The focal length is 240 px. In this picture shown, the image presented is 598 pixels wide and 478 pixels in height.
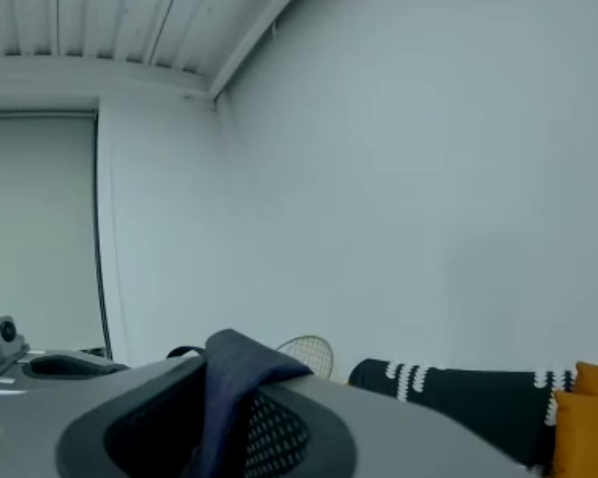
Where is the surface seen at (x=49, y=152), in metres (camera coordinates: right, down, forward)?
(-1.800, -0.706, 1.106)

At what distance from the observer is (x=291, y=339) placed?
5.360 ft

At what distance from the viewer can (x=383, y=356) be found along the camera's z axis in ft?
4.039

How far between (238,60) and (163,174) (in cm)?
114.6

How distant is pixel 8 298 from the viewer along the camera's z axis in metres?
0.802

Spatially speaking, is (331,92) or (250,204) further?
(250,204)

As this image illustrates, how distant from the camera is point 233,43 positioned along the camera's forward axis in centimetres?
159.6

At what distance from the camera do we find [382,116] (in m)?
1.178

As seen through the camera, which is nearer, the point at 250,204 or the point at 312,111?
the point at 312,111

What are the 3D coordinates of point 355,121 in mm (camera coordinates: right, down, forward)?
(328, -632, 1284)

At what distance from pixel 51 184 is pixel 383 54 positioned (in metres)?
2.286

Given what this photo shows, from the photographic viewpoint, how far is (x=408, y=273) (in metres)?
1.153

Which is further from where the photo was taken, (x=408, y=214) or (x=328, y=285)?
(x=328, y=285)

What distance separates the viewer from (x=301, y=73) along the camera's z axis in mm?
1472

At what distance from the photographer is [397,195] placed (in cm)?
117.3

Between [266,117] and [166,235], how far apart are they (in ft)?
3.797

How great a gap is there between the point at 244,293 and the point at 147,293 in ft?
2.547

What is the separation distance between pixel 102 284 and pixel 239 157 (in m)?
1.470

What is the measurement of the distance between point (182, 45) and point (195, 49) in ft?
0.394

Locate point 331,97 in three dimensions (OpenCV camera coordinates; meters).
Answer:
(0.229, -0.832, 1.362)

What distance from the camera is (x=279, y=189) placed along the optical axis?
1.675 m
